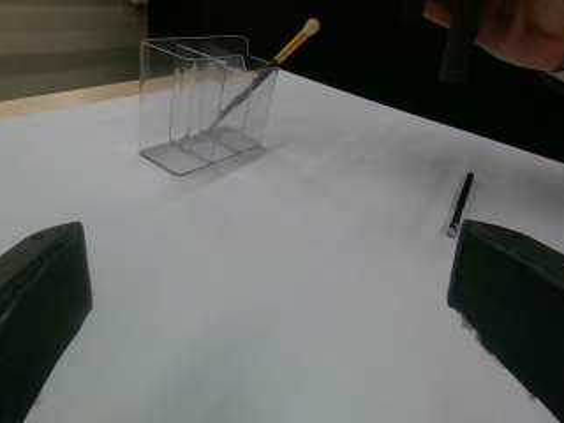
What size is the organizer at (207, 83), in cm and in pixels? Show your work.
Physical size ≈ 12.3 cm
Edge pixels: (208, 37), (208, 164)
Size in pixels = 164 - 37 = 127 px
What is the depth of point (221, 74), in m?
0.315
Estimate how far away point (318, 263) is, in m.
0.270
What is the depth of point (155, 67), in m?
0.309
